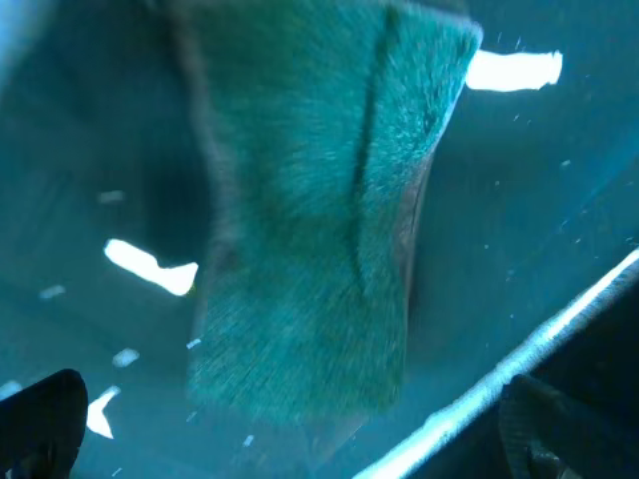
**What's the distance to the fuzzy green cloth at (320, 200) from the camera position in mm? Use a full sentence.**
The fuzzy green cloth at (320, 200) is at a depth of 107 mm.

**Which has more distance from the camera: the point at (373, 80) or the point at (200, 423)? Use a full sentence.**
Of the pair the point at (200, 423) and the point at (373, 80), the one farther out is the point at (200, 423).

**Can you tell how far the point at (205, 419) is from the camera in mm? Use a full sentence.**
The point at (205, 419) sits 141 mm from the camera.

**Which is the more distant of the point at (161, 423) and the point at (189, 246)? Use a full sentence.**
From the camera's viewpoint, the farther of the point at (161, 423) and the point at (189, 246) is the point at (161, 423).

**What's the distance to the point at (200, 43) from the camera position in mm? Use a full sentence.**
The point at (200, 43) appears at a camera distance of 91 mm.

**So how far away from us is the point at (522, 53) in this picture in mm? Use a full sentence.**
From the look of it, the point at (522, 53) is 97 mm from the camera.

